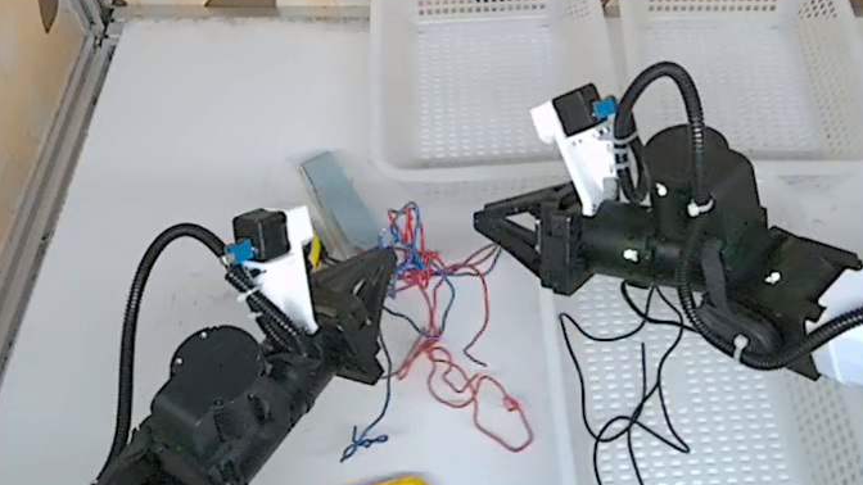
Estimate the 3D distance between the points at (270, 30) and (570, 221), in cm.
66.8
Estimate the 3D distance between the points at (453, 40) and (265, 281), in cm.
58.7
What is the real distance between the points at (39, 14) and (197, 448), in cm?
76.0
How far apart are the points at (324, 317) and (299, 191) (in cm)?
40.5
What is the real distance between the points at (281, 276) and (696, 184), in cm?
29.3
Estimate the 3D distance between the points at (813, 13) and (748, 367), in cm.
65.1
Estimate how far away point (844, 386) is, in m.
0.562
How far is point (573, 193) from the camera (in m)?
0.690
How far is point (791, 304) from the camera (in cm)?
59.1
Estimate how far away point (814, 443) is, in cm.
83.7
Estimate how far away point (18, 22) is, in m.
1.110
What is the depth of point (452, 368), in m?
0.867
